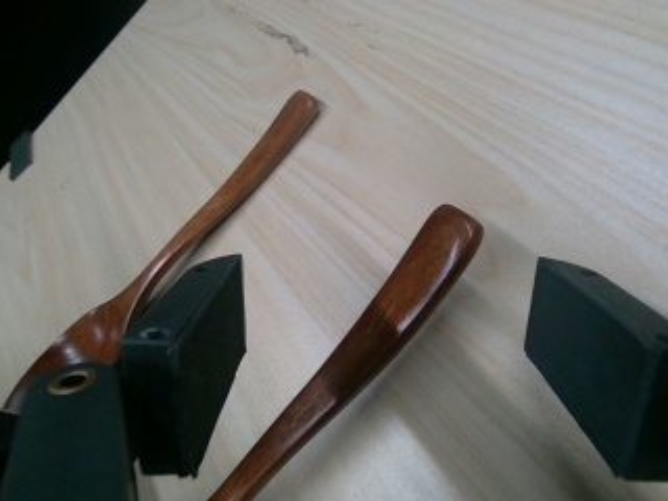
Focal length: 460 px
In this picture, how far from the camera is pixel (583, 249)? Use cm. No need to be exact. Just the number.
12
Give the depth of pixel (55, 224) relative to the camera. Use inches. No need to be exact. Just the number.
11
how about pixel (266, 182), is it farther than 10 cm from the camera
Yes
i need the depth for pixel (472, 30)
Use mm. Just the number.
166
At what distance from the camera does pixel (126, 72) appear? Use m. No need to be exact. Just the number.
0.31
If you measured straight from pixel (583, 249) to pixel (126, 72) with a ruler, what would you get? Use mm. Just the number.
306
